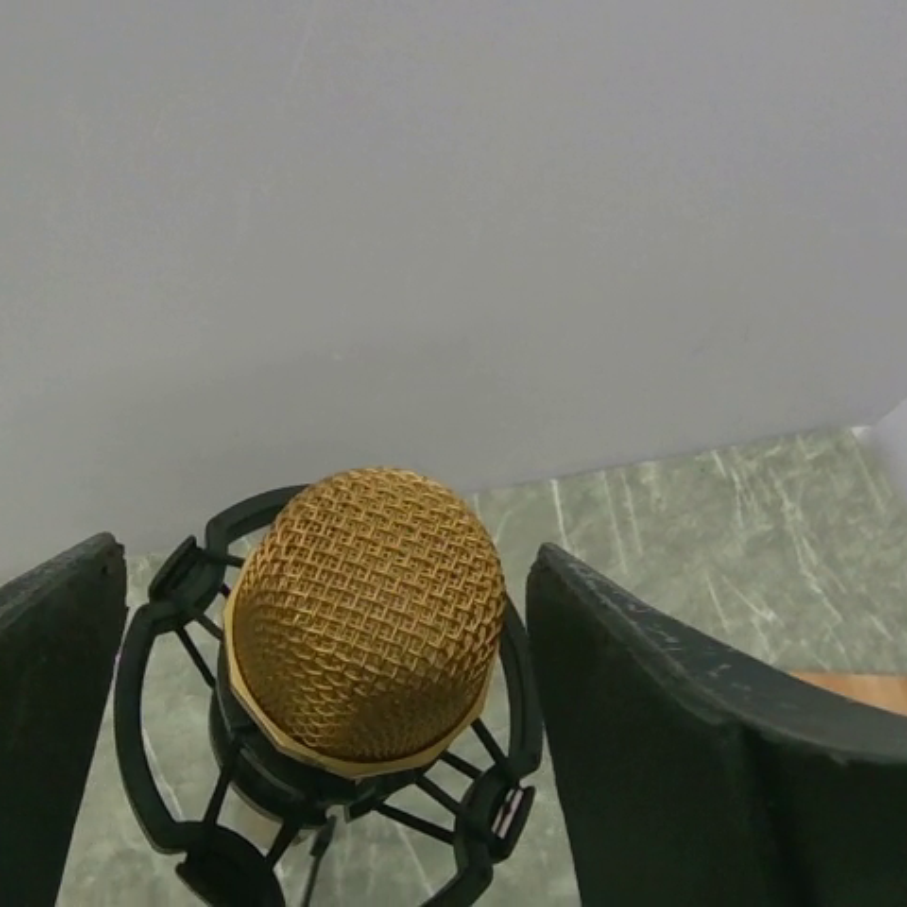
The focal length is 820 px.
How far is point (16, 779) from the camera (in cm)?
10.1
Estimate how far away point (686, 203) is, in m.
0.401
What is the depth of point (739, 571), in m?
0.614
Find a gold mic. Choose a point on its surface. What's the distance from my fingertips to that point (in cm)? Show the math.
Where the fingertips would meet: pixel (325, 554), depth ≈ 14.9 cm
Gold mic: pixel (363, 613), depth ≈ 12.4 cm
Ahead = object depth - fingertip depth = 12.4 - 14.9 = -2.5 cm
Right of the fingertips ≈ 0.7 cm
Down from the fingertips ≈ 0.6 cm
Distance = √(ahead² + right² + down²) = √((-2.5)² + 0.7² + 0.6²) = 2.7 cm
